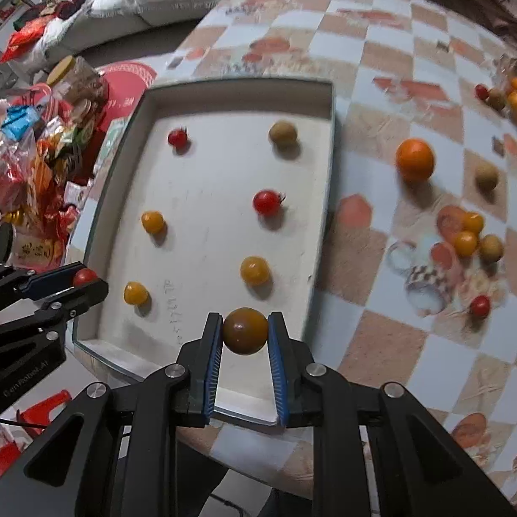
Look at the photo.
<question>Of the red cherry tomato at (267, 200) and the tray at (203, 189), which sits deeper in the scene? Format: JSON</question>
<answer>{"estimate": "tray"}</answer>
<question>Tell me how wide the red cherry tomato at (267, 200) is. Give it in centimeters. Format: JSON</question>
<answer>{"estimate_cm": 2.1}</answer>
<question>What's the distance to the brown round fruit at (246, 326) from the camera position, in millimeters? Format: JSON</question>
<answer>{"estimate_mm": 111}</answer>
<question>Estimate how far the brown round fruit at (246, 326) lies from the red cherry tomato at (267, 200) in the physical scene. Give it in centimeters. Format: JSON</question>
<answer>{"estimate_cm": 11.8}</answer>
